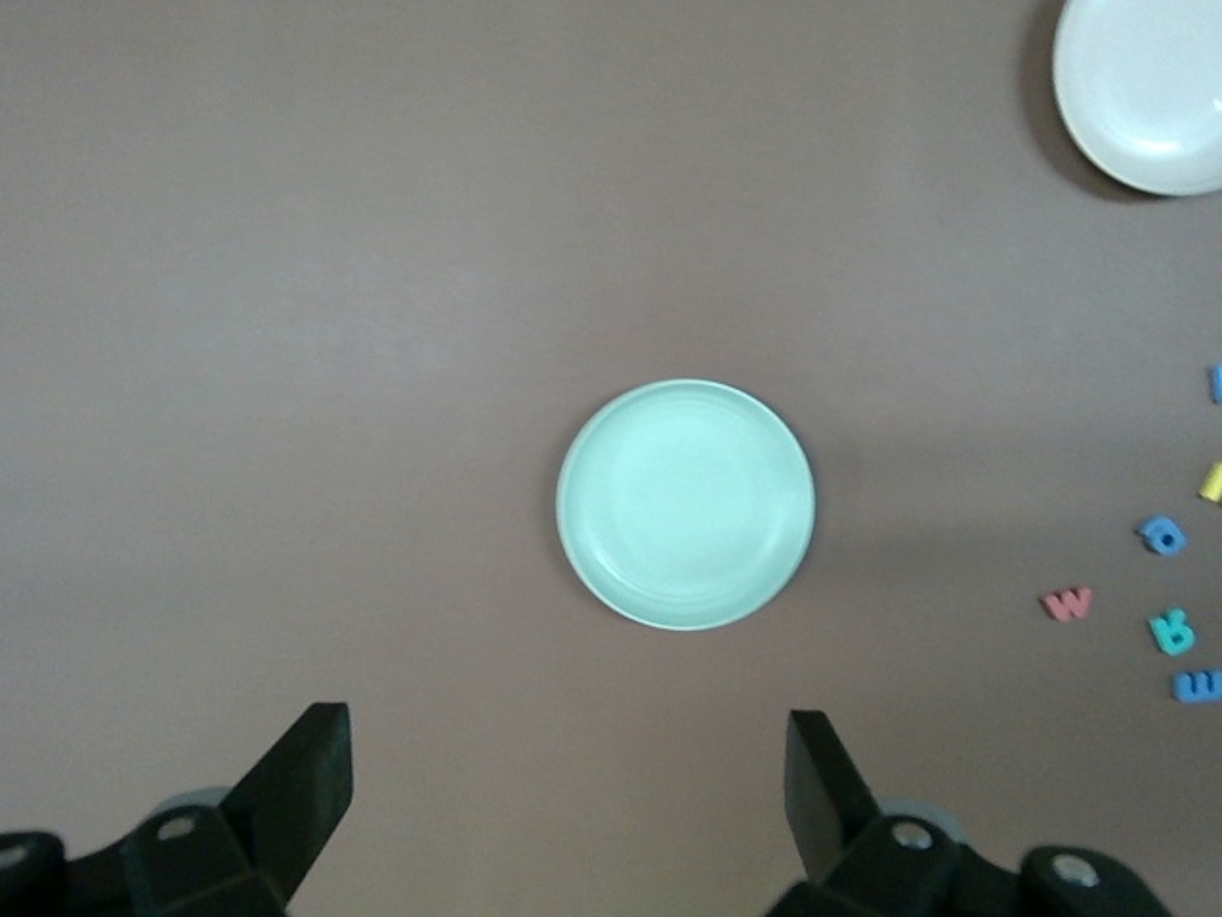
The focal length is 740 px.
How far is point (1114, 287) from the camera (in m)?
0.587
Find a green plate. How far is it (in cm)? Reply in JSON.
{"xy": [686, 503], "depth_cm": 60.1}
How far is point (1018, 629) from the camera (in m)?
0.621
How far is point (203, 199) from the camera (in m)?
0.578
